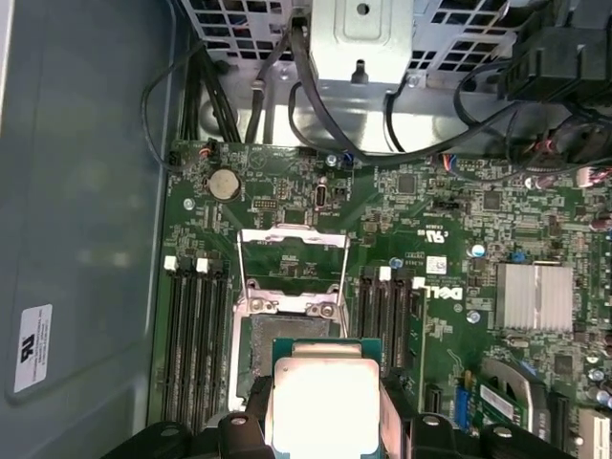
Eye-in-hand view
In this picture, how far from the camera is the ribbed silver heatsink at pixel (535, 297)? 240 mm
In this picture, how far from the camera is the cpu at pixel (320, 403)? 148 mm
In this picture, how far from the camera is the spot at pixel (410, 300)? 244 mm
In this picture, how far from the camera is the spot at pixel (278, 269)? 254 mm
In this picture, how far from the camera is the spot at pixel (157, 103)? 238 mm
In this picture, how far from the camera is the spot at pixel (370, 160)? 241 mm
